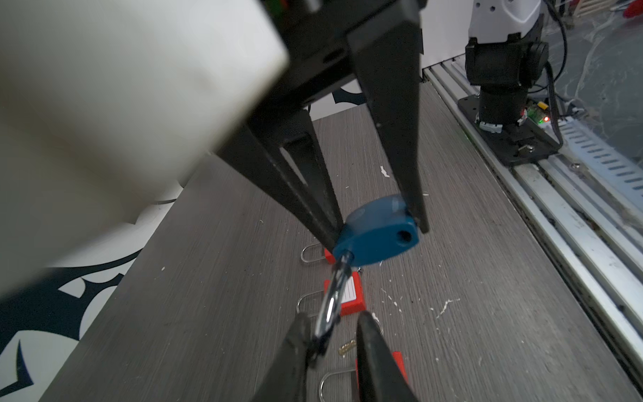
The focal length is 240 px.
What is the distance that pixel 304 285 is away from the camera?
336mm

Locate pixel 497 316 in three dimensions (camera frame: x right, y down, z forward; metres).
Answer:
(0.175, 0.107, 0.231)

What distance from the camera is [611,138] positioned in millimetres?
292

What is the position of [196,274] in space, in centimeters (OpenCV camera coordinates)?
(-22.1, 12.1, 43.7)

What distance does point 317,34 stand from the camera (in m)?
0.068

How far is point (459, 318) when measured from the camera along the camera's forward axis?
24.2 centimetres

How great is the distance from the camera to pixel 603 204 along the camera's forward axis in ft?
0.818

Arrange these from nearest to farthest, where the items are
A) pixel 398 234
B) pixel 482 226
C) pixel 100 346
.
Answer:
1. pixel 398 234
2. pixel 482 226
3. pixel 100 346

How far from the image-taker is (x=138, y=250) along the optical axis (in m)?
0.582

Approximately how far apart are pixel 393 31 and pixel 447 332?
26.6 centimetres

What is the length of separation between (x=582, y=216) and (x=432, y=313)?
0.204 metres

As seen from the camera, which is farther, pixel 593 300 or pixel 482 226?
pixel 482 226

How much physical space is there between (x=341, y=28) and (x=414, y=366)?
0.271 meters

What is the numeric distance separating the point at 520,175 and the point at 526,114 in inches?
4.66

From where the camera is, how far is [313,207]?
0.109m

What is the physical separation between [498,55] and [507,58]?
0.040ft

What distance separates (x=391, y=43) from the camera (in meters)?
0.064

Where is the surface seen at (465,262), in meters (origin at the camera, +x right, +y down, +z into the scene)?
(0.170, 0.067, 0.273)

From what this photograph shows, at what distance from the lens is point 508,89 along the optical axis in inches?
12.70

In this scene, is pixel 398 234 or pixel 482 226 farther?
pixel 482 226

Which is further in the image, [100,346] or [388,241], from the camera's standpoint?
[100,346]

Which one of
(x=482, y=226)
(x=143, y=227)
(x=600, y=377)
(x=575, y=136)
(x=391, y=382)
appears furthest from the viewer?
(x=143, y=227)

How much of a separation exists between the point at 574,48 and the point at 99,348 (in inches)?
39.55
